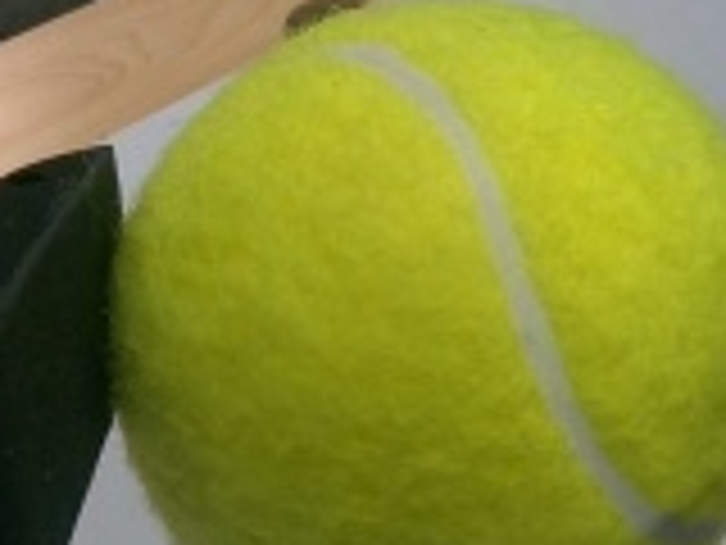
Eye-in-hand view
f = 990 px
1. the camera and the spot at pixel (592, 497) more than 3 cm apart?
Yes
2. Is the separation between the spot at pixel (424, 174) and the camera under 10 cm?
Yes
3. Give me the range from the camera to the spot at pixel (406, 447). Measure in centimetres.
~6.6 cm
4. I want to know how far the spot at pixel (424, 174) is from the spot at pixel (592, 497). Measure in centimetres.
~2.5 cm
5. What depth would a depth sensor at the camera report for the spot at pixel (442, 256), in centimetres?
~6.5 cm
